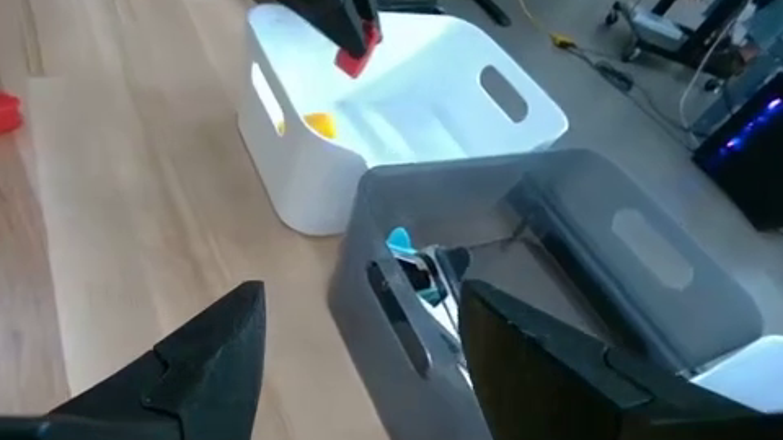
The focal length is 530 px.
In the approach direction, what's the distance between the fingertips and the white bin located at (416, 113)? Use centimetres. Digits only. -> 35.1
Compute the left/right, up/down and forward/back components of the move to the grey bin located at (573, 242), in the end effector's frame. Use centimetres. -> right 16.1, down 8.9, forward 23.2
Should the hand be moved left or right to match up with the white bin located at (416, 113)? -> right
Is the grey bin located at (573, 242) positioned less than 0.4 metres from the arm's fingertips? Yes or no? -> yes
